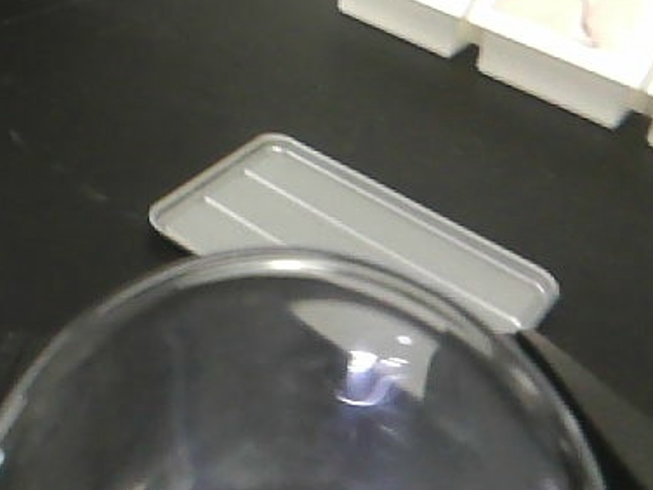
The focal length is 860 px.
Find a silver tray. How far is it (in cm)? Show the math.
Pixel: (275, 192)
Opposite edges: (190, 181), (553, 277)
Size in pixels = √((553 - 190)² + (277 - 181)²) = 375 px
Actual size ≈ 24.7 cm
Depth = focal length · actual size / size in pixels = 860 · 24.7 / 375 = 56.6 cm
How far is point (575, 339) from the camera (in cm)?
52.1
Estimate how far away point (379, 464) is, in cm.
11.1
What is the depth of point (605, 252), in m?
0.591
